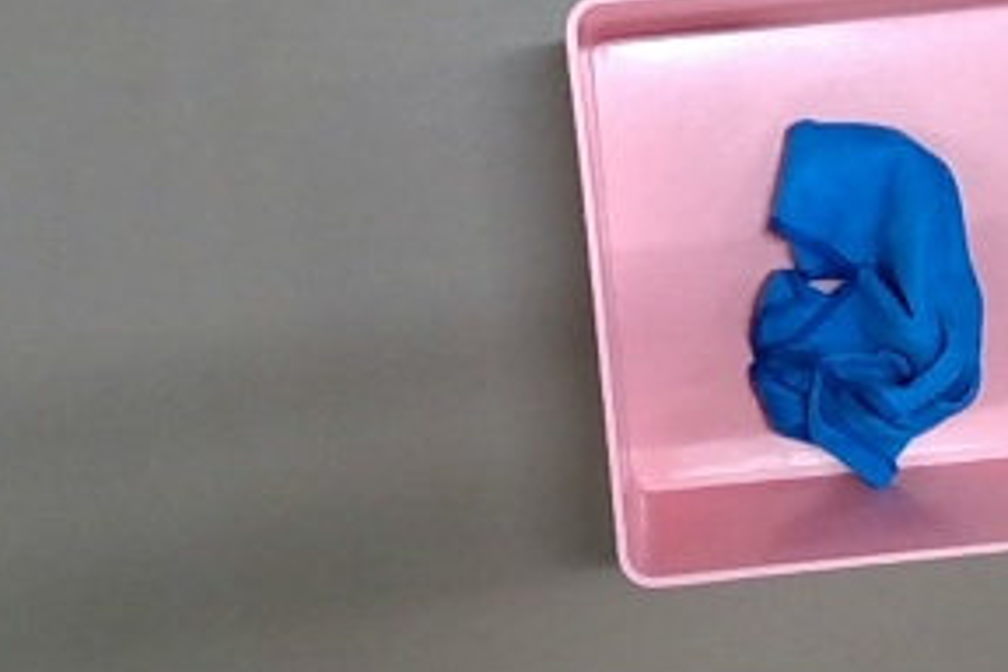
If this photo were printed mirror-reversed across a two-page spread, which page would the cloth seen at [873, 323] be on, left or right?
left
Hit the cloth seen at [873, 323] from its left side, as seen in the image: would it move toward the picture's middle?
no
